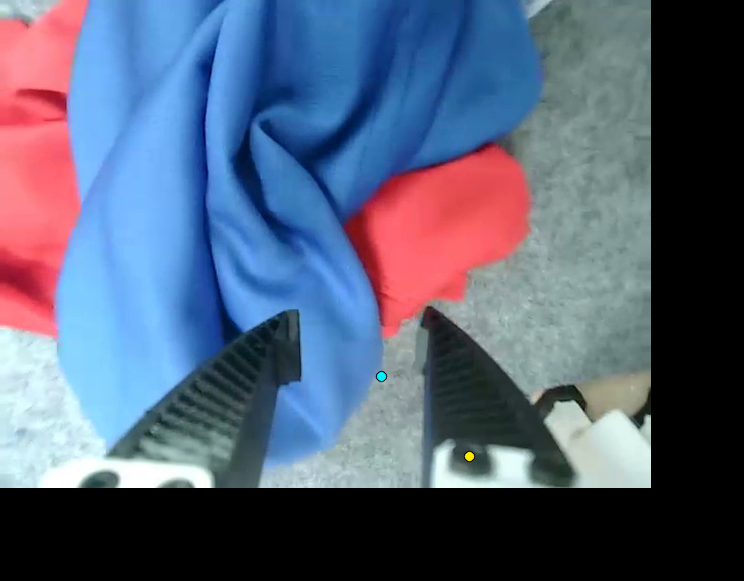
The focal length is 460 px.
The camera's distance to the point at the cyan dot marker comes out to 22.8 cm.
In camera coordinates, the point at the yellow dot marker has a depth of 7.5 cm.
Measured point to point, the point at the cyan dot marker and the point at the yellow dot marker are 15.5 cm apart.
